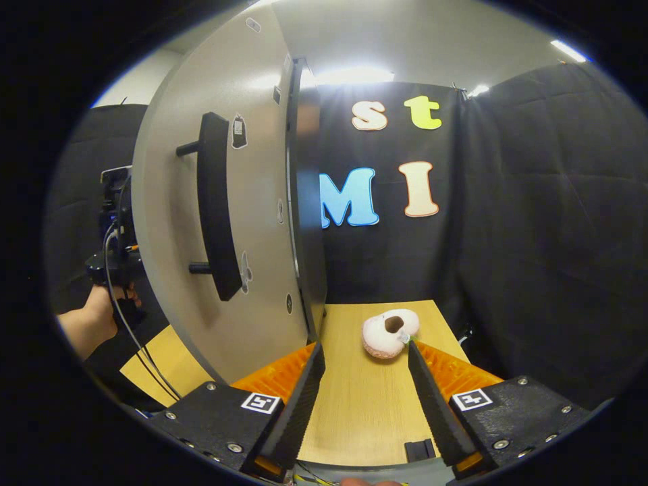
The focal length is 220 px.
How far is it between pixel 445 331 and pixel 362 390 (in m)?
0.379

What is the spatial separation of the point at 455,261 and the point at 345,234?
1.863ft

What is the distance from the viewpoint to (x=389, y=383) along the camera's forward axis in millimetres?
438

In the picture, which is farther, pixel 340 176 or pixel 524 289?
pixel 340 176

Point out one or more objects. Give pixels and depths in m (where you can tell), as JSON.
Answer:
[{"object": "pink-and-white ring-shaped plush", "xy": [389, 332]}, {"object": "wooden table", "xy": [363, 399], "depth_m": 0.398}, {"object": "open beige door", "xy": [248, 283], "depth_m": 0.238}]

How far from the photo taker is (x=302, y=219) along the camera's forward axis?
0.451 meters

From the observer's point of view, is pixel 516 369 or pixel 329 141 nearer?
pixel 516 369

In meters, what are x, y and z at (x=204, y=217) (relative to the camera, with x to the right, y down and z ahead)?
(-0.078, -0.019, 0.124)

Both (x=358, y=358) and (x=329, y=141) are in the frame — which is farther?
(x=329, y=141)

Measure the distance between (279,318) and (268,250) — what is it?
4.91 inches

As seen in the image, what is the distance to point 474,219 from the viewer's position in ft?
2.681

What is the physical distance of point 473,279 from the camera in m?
0.811

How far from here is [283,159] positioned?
1.229 feet

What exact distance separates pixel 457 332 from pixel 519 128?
1235 mm

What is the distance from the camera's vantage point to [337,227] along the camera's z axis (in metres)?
0.986

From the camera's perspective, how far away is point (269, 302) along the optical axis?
29.5cm

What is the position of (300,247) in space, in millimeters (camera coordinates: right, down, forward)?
(-49, 10, 436)

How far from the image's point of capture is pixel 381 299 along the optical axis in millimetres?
980
